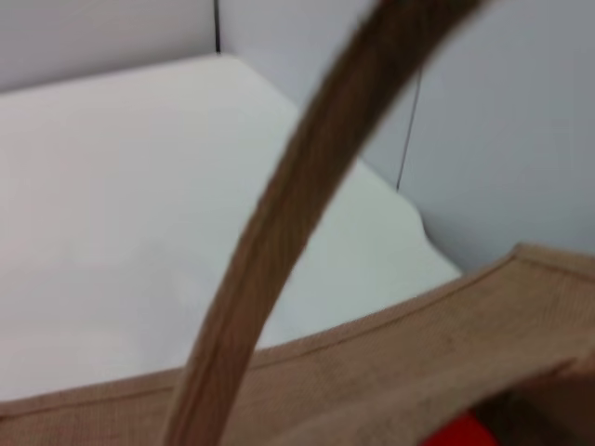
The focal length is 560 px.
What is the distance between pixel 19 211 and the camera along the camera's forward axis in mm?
491

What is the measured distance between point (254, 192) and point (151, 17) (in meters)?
0.35

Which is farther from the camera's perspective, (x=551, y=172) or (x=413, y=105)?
(x=413, y=105)

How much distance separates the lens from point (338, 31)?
56.2cm

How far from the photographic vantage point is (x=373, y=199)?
535 mm

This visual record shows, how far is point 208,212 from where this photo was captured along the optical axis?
0.50 metres

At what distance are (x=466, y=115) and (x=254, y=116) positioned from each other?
27.3cm

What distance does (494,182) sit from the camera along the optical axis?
1.455 feet

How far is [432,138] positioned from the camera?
489 mm

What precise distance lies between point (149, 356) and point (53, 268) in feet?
0.40

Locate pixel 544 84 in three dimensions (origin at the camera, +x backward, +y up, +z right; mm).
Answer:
(-380, 94, 161)

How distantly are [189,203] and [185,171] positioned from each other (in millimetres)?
53

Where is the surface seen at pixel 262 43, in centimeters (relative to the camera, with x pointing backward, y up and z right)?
(-70.6, 22.6, -5.1)

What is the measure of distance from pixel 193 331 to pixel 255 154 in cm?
23.9

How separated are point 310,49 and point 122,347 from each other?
38.2 centimetres

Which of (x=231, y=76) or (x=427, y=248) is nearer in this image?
(x=427, y=248)

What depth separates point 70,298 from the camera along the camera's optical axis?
0.42 metres

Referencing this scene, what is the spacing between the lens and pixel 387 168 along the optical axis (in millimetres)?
557

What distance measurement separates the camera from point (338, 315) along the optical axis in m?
0.41

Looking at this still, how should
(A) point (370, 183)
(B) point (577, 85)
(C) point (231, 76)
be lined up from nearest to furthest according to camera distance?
(B) point (577, 85) → (A) point (370, 183) → (C) point (231, 76)

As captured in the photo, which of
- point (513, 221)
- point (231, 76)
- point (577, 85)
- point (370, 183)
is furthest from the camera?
point (231, 76)

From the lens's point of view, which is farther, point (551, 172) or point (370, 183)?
point (370, 183)

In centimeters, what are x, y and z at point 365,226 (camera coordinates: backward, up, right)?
(-50.1, -0.2, 5.5)
